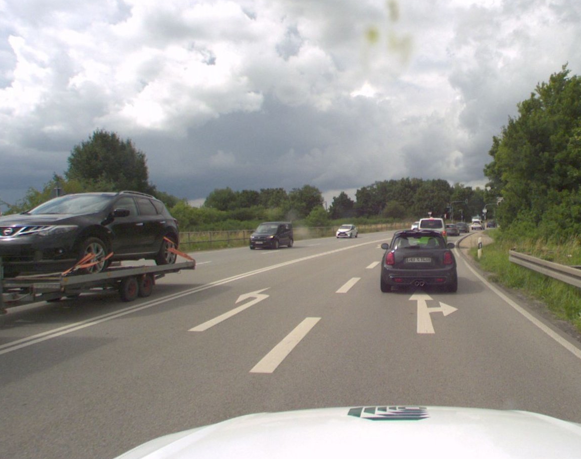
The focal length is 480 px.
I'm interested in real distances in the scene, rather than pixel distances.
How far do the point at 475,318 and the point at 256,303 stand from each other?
4.28 meters

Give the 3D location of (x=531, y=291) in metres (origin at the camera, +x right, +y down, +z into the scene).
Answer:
(5.25, 1.35, 9.73)

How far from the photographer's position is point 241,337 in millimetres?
6812

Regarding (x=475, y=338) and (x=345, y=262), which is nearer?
(x=475, y=338)

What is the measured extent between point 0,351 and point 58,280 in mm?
2869

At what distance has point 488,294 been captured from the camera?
9.93 m

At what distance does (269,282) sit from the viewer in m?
13.7

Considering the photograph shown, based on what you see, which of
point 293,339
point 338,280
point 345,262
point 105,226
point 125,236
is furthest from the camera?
point 345,262

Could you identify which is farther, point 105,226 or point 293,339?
point 105,226

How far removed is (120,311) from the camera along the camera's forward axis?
9.57 metres

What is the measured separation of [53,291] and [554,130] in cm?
2573

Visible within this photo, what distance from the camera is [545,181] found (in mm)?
25080

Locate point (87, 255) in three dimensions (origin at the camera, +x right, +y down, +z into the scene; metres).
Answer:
(-3.59, 0.47, 9.76)

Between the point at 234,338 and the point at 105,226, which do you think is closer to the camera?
the point at 234,338

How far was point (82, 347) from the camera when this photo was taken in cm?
680

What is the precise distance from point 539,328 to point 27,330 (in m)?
7.60

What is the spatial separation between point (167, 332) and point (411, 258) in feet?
16.6

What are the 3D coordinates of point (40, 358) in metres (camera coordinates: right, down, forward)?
(-2.85, 1.49, 6.38)

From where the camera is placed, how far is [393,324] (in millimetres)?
7248

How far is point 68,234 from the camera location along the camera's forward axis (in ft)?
31.5

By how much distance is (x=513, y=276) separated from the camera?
11.4m

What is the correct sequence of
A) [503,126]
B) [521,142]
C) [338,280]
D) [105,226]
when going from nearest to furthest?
[105,226] → [338,280] → [521,142] → [503,126]

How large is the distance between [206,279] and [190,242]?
1778 millimetres
